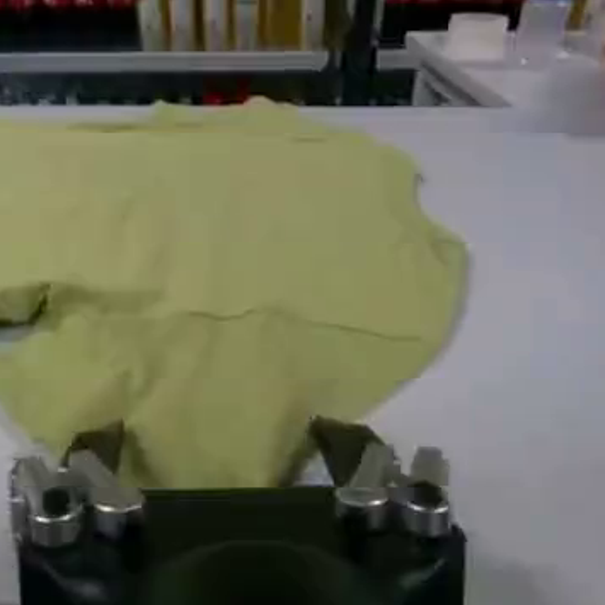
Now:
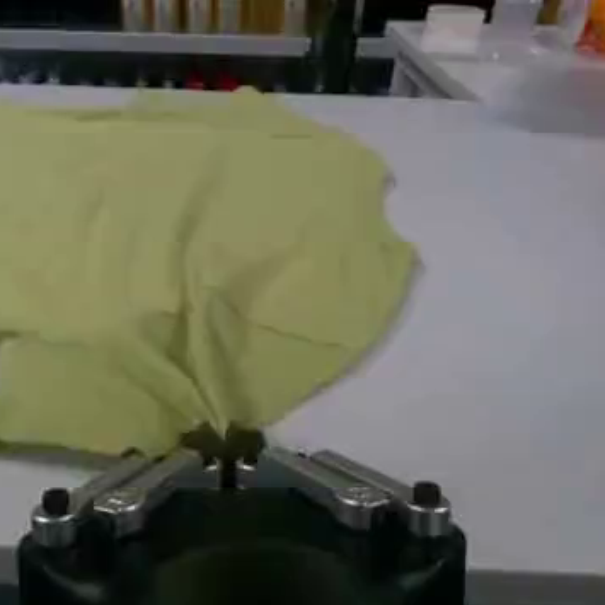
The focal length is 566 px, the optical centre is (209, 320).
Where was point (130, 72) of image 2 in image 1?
[148, 90]
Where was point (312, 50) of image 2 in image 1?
[330, 63]
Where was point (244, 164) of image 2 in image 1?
[277, 170]
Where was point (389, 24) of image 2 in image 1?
[409, 35]
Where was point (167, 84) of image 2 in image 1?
[186, 100]
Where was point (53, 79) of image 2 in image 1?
[71, 100]
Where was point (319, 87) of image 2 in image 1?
[338, 100]
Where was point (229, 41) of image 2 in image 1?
[246, 58]
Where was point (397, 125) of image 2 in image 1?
[428, 129]
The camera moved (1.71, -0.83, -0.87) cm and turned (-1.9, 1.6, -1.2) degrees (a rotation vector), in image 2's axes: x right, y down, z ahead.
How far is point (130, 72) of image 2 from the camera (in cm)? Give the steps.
Same point in image 1: (148, 90)
Lens distortion: small
With the camera's turn undone = (148, 90) rotated by (1.9, -1.6, 1.2) degrees = (136, 66)
Disparity in x = 136 - 130 = 6 px, too small to triangulate
Depth by eye ≈ 150.7 cm
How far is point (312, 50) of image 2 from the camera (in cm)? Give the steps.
Same point in image 1: (330, 63)
Lens distortion: small
With the camera's turn undone = (330, 63) rotated by (1.9, -1.6, 1.2) degrees = (321, 44)
Disparity in x = 321 - 312 = 9 px, too small to triangulate
Depth by eye ≈ 125.5 cm
